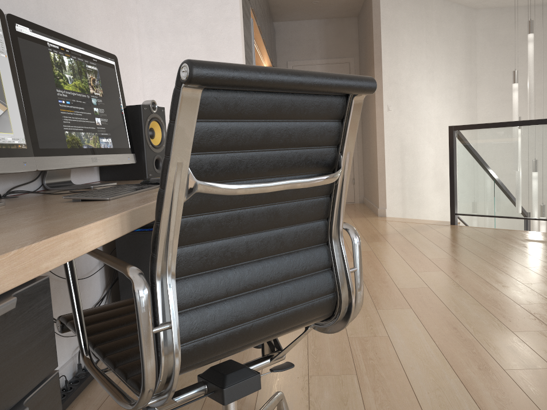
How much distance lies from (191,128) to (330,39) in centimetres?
697

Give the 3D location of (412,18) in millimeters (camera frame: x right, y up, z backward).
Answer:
(1701, 2281, -6164)

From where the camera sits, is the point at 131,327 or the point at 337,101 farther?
the point at 131,327

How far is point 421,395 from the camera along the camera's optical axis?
171cm

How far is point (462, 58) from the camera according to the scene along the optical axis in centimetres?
699

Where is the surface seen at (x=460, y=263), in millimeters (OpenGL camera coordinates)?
(1300, -407, -3518)

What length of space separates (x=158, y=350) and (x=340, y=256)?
48 centimetres

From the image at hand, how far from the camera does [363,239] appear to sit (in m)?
4.63

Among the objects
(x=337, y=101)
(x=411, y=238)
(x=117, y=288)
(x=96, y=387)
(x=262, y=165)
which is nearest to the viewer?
(x=262, y=165)

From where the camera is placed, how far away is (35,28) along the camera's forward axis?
5.26 feet

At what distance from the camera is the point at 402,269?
11.3 ft

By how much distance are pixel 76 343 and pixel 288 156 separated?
1439 mm

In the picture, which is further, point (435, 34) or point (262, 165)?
point (435, 34)

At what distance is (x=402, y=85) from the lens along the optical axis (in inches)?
239

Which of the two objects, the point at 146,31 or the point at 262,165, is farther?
the point at 146,31

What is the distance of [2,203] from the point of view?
123 centimetres

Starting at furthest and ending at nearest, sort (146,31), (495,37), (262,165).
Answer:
(495,37) → (146,31) → (262,165)

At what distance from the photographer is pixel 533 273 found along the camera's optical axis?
3.16 metres

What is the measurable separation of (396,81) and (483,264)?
314cm

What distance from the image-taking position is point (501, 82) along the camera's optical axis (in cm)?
727

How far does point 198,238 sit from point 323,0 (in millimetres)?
6107

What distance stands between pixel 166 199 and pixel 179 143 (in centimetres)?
10

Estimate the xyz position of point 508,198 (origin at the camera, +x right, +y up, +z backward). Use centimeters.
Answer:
(220, 6, -471)
